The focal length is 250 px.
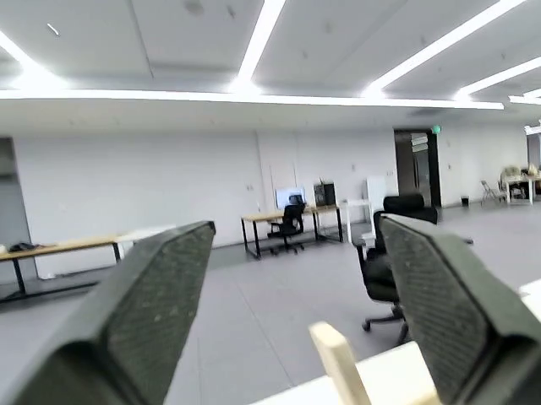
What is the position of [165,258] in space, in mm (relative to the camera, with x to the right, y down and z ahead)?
(-31, 11, 68)

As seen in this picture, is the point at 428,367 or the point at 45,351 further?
the point at 428,367

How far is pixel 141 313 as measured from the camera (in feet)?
0.194

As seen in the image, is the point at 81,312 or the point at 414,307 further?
the point at 414,307

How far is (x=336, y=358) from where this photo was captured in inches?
8.73

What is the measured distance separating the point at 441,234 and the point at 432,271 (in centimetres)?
1.1

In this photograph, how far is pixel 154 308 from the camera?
6.3 centimetres

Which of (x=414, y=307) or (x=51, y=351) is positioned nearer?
(x=51, y=351)

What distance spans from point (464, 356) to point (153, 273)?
7.4 centimetres

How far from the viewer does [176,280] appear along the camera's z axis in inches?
2.82

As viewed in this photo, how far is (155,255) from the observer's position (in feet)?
0.214

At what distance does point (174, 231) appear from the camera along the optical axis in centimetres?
7.7

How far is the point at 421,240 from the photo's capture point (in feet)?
0.231

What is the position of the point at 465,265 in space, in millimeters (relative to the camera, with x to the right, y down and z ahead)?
(44, 12, 61)

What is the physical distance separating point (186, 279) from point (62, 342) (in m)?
0.033

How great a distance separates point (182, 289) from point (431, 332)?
0.069m

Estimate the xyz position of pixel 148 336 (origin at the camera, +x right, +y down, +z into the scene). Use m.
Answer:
(-0.031, 0.028, 0.061)

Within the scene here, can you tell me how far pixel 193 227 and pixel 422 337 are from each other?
0.076 meters

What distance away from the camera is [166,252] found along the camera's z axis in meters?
0.068

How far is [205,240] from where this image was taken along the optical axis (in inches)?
3.54
